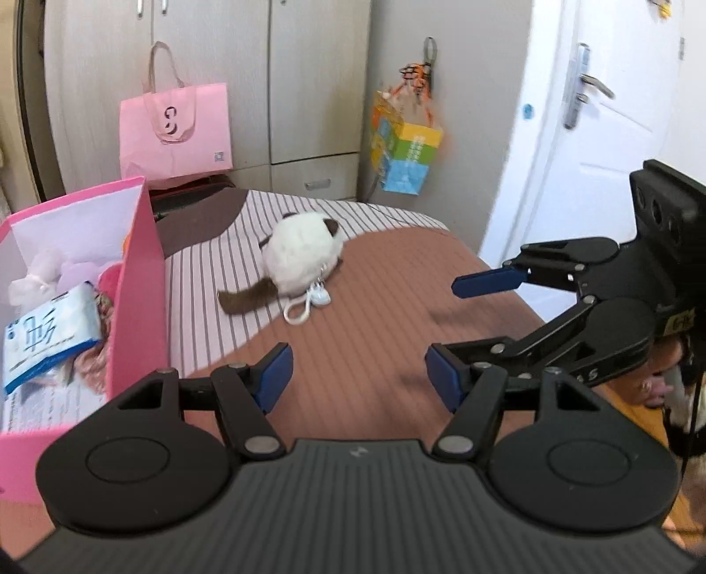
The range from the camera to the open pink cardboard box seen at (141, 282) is 208 mm.
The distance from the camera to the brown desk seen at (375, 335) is 296 mm.
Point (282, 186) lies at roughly 1110 mm from the camera.
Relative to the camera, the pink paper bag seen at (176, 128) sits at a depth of 715 mm.
